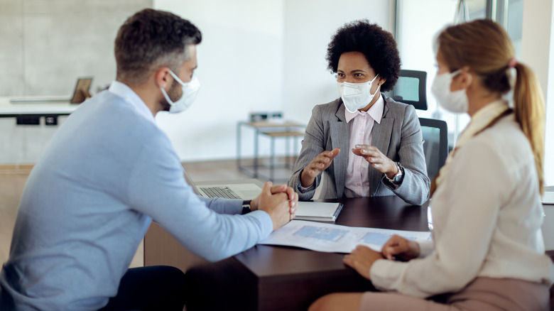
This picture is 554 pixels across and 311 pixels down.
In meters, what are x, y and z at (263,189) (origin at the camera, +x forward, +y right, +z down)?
(1.65, -0.04, 0.11)

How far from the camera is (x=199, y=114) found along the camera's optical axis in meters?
6.72

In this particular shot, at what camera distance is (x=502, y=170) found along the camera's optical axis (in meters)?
1.06

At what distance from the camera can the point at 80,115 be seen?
1.36 m

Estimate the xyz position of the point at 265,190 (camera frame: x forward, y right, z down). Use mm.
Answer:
(1645, -34, 108)

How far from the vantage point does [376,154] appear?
184 cm

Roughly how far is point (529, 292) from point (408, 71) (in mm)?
1606

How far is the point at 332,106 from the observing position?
2.30m

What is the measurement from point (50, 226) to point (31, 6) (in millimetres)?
5750

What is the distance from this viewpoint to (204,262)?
1.60 metres

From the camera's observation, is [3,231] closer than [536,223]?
No

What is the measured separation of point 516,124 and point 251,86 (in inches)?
234

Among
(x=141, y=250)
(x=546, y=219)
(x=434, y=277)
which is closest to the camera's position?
(x=434, y=277)

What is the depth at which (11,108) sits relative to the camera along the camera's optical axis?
4625mm

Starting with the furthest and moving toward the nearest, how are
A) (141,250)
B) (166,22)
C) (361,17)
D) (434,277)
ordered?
(361,17), (141,250), (166,22), (434,277)

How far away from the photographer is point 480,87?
115cm

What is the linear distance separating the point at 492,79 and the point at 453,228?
326 millimetres

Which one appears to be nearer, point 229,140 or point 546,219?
point 546,219

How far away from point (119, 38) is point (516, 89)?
3.13ft

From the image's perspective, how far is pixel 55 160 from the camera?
4.25ft

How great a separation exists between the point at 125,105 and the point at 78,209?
27cm

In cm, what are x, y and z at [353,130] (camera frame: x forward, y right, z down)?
(226, 32, -11)

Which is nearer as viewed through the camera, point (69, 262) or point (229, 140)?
point (69, 262)
